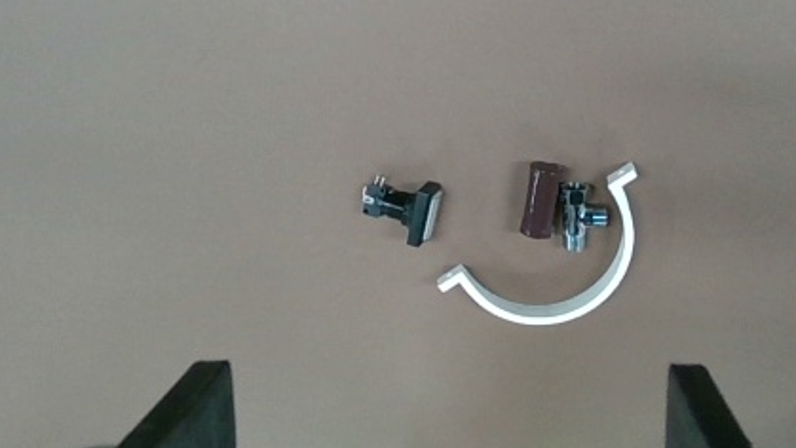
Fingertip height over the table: 469 mm
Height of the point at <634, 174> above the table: 18 mm
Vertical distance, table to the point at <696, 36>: 0 mm
